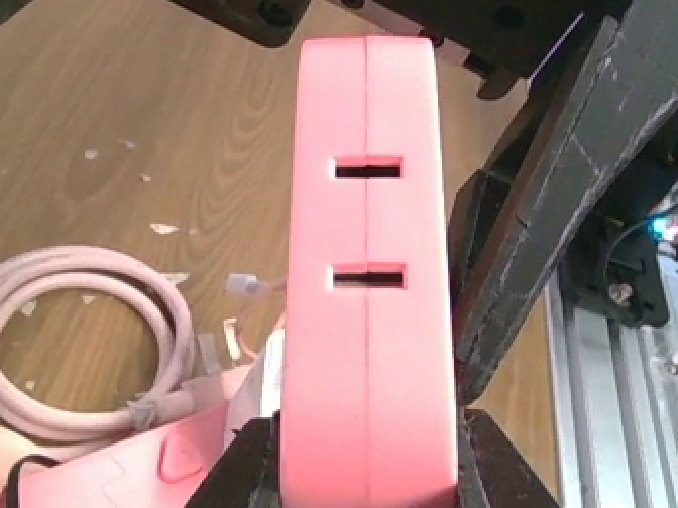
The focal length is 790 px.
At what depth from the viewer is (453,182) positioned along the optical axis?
20.24 inches

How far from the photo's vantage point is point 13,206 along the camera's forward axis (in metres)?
0.390

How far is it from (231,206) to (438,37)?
0.281 meters

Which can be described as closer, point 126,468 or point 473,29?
point 473,29

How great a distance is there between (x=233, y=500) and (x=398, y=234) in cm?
3.0

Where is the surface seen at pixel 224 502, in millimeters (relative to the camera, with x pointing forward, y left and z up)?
(73, 10, -22)

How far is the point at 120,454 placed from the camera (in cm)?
26.5

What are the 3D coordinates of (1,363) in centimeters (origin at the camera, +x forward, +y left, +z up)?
(33.7, 14.0, -4.5)

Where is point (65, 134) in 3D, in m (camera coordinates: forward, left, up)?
(0.433, 0.149, 0.066)

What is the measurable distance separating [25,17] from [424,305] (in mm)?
480

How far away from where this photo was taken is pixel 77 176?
0.416m

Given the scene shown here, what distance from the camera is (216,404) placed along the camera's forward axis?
0.322 meters

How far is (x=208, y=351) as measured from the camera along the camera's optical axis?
1.210 feet

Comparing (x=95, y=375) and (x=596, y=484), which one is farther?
(x=596, y=484)

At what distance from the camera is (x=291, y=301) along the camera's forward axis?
0.079 m

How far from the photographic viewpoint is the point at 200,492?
0.076 meters

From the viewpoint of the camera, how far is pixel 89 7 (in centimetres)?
51.5

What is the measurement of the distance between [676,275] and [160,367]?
0.349m

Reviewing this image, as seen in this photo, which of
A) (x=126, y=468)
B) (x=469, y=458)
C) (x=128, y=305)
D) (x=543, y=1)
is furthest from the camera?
(x=128, y=305)

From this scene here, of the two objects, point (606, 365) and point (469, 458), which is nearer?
point (469, 458)

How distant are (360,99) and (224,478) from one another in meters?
0.043

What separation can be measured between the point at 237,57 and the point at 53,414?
0.294m

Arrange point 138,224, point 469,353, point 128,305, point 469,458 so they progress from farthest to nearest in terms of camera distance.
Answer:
point 138,224 → point 128,305 → point 469,353 → point 469,458
